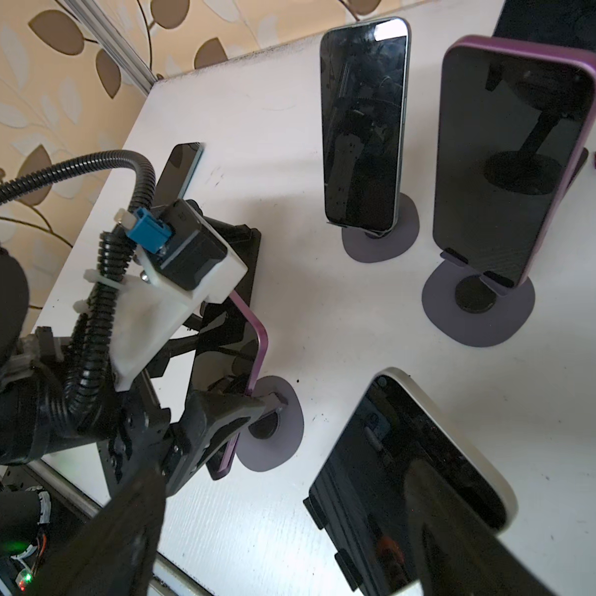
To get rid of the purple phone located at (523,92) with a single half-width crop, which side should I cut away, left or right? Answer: right
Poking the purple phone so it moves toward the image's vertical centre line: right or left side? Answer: right
